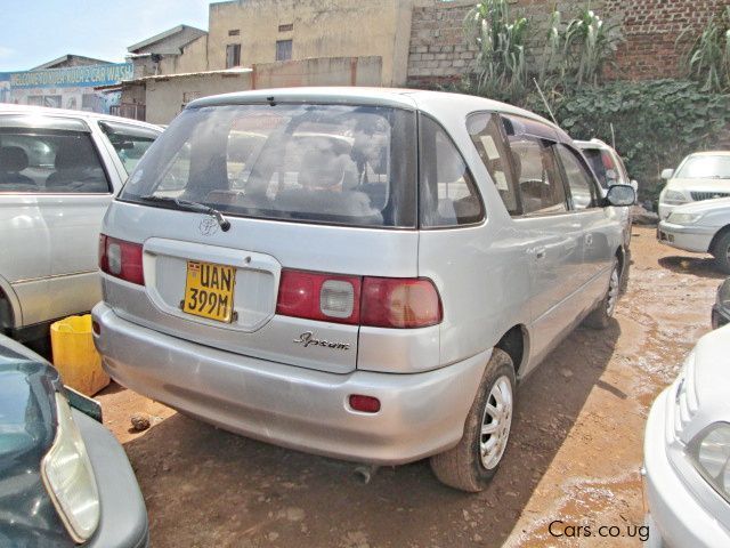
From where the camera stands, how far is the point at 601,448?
9.75ft

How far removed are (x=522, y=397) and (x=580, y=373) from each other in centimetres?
71

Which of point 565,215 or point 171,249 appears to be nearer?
point 171,249

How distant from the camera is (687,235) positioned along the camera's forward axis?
727 cm

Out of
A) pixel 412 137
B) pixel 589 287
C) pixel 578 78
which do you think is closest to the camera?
pixel 412 137

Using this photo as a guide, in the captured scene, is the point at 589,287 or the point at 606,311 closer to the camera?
the point at 589,287

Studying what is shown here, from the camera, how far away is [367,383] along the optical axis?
184 cm

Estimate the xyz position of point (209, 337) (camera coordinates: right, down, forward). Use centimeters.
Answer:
(-60, 24, 209)

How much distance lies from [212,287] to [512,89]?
42.5 ft

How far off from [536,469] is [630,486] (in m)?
0.43

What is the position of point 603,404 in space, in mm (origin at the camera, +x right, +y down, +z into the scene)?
(1534, 838, 3500)

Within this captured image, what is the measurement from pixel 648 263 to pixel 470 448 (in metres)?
7.02

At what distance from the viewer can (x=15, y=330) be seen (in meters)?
3.22

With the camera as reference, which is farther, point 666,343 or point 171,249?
point 666,343

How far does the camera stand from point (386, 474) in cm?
261

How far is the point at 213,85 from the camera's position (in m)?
20.2

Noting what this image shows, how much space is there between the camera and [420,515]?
2336 mm

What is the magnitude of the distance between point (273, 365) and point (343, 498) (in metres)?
0.85

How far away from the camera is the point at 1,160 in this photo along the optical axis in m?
3.18

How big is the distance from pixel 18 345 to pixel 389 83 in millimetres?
15448

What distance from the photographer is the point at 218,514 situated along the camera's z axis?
230 cm

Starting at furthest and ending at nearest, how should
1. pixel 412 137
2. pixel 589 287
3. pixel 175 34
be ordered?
pixel 175 34, pixel 589 287, pixel 412 137

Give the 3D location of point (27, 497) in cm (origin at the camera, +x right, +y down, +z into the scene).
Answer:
(-68, 45, 110)
